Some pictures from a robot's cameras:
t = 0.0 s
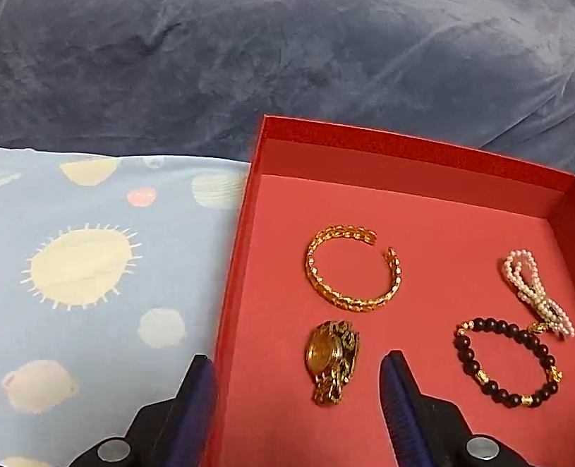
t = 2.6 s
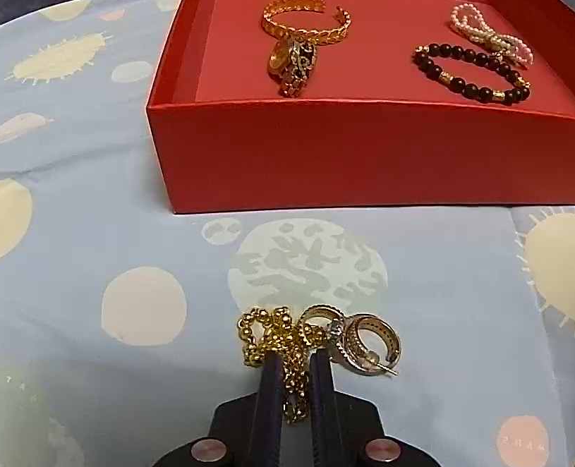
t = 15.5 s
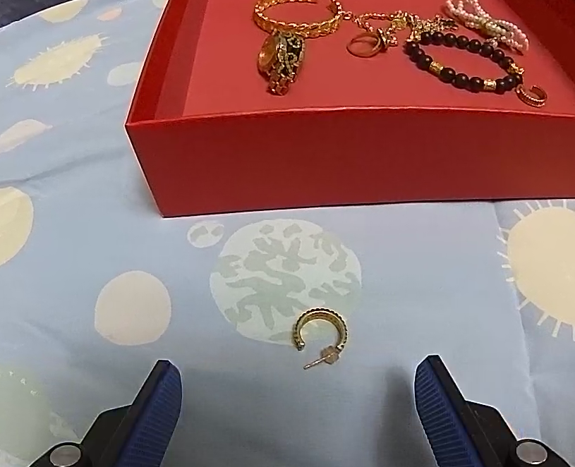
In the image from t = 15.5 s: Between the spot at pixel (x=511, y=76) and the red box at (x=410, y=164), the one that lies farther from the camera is the spot at pixel (x=511, y=76).
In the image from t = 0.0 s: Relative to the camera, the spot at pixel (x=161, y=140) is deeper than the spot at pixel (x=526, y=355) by 51cm.
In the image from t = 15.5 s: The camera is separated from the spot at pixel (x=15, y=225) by 17cm.
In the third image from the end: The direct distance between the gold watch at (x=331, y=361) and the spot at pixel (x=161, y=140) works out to 63cm.
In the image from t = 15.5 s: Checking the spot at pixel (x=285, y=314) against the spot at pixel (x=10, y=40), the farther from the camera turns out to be the spot at pixel (x=10, y=40).
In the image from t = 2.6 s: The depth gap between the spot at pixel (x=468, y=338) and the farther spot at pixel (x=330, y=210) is 3cm.
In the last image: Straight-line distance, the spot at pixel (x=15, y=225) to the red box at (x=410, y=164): 17cm.
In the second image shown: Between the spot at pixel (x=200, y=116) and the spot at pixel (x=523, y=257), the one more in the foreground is the spot at pixel (x=200, y=116).
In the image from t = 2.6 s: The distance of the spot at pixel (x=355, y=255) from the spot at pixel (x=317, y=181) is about 3cm.
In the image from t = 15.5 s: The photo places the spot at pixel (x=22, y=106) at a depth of 22cm.
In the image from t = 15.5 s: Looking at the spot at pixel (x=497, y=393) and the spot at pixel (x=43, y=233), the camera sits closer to the spot at pixel (x=497, y=393).
